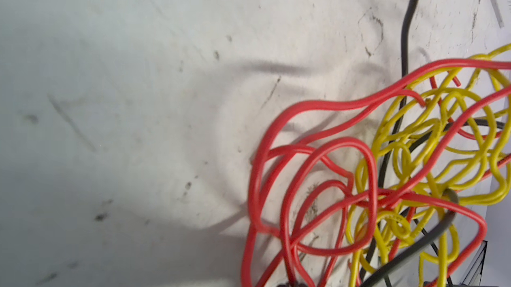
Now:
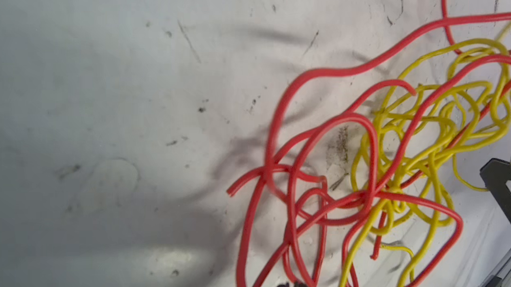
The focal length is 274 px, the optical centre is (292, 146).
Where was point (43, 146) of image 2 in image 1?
out of view
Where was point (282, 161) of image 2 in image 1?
moved
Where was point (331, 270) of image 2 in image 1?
out of view
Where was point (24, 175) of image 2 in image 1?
out of view
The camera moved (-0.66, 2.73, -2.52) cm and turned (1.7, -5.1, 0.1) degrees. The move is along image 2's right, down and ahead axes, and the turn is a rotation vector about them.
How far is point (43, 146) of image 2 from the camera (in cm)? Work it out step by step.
Match in image 1: out of view, so can't triangulate
Depth ≈ 6.6 cm
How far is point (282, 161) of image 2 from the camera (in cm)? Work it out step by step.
Match in image 1: it moved, so can't triangulate
Depth ≈ 11.5 cm
